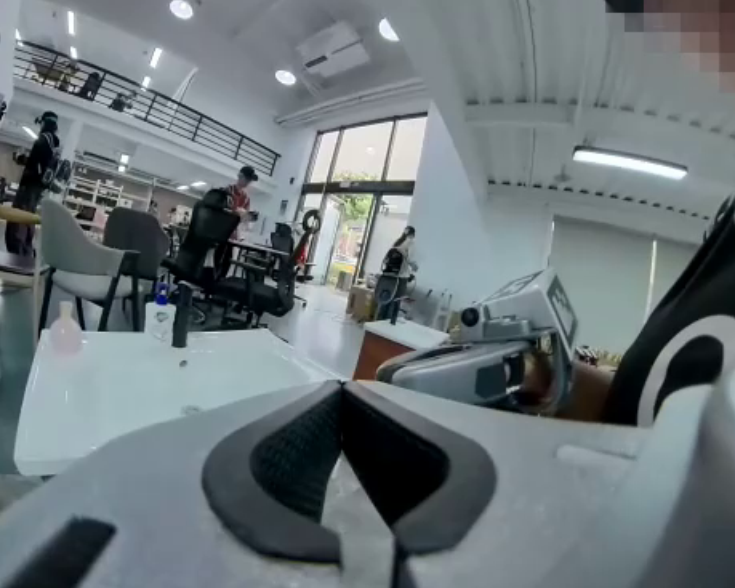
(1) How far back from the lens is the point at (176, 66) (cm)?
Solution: 315.6
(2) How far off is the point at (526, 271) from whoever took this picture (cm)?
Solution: 346.1
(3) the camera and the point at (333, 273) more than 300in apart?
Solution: No.
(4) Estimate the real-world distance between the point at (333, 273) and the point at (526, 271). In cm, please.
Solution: 410.6
